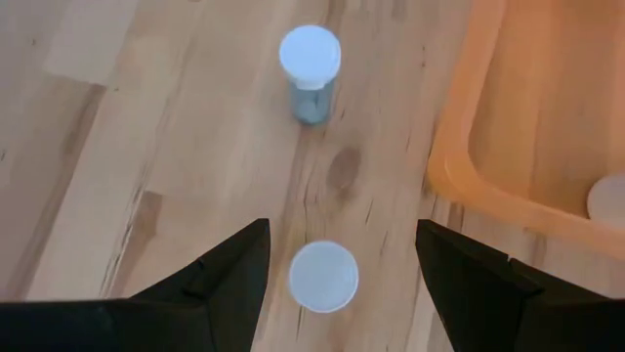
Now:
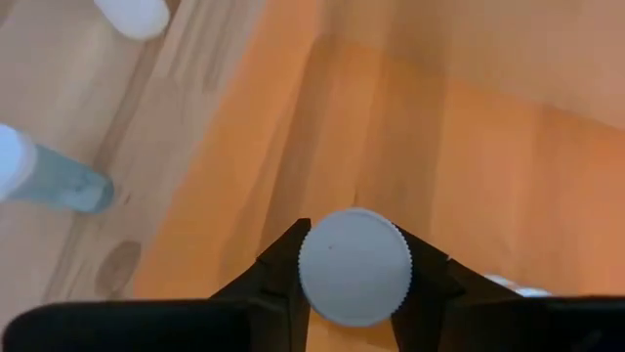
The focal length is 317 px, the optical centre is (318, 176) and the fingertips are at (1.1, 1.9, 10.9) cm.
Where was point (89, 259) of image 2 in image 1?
[318, 162]
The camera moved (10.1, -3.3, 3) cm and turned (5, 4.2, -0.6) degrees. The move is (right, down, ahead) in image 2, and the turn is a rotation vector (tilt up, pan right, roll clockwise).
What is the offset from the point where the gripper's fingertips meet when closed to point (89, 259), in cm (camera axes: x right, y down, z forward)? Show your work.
Same point in image 1: (318, 162)
Lens distortion: small
With the camera's turn undone = (318, 162) rotated by (-5, -4.2, 0.6) degrees = (295, 190)
Disparity in x = 295 - 89 = 206 px
Pixels from centre = 295 - 318 = -23 px
Depth = (focal length * move right - pixels from centre * move ahead) / disparity = (317 * 10.1 - (-23) * 3) / 206 = (3201.7 - (-69)) / 206 = 3270.7 / 206 = 15.9 cm
Right of the camera: about -11.7 cm
Down from the camera: about 4.2 cm
From the fingertips = (right, down, depth) - fingertips = (-11.7, 4.2, 15.9) - (1.1, 1.9, 10.9) = (-12.8, 2.3, 5.0) cm
Between the fingers? no
